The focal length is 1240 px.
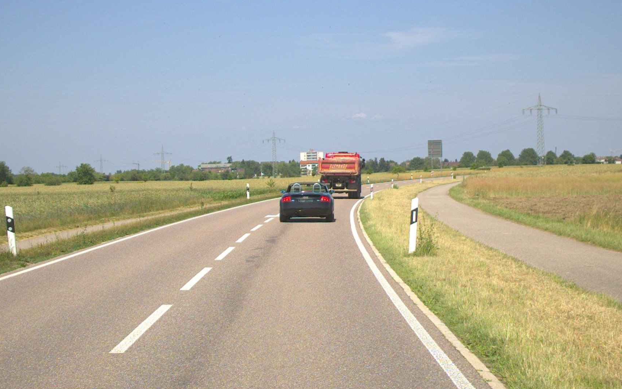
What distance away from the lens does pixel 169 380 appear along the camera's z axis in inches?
362

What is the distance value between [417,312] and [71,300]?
4.28 meters

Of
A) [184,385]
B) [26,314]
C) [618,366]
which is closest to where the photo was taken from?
[184,385]

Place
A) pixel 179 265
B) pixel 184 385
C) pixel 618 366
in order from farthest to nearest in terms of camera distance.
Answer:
pixel 179 265 → pixel 618 366 → pixel 184 385

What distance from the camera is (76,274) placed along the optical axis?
19.0 meters

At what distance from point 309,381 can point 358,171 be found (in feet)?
227

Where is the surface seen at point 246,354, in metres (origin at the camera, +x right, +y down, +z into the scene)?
(-0.55, 1.35, 10.58)

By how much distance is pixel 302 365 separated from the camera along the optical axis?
32.8 feet

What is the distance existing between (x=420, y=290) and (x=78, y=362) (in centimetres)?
744

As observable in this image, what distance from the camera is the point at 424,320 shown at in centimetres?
1314

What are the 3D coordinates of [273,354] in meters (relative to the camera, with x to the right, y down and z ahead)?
(-0.32, 1.35, 10.64)

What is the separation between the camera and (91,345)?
11.1 m

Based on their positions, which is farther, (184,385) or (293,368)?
(293,368)

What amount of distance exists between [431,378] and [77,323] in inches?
186

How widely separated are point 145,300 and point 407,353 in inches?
205

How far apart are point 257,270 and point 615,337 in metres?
8.92

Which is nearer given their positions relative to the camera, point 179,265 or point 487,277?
point 487,277

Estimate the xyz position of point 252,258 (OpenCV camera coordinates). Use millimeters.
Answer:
(-1073, 1161, 22805)

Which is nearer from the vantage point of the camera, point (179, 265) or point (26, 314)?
point (26, 314)

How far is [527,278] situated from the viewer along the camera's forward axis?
19214 mm

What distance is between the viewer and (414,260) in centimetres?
2112

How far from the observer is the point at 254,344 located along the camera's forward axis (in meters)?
11.2

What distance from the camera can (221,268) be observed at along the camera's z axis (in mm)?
20126
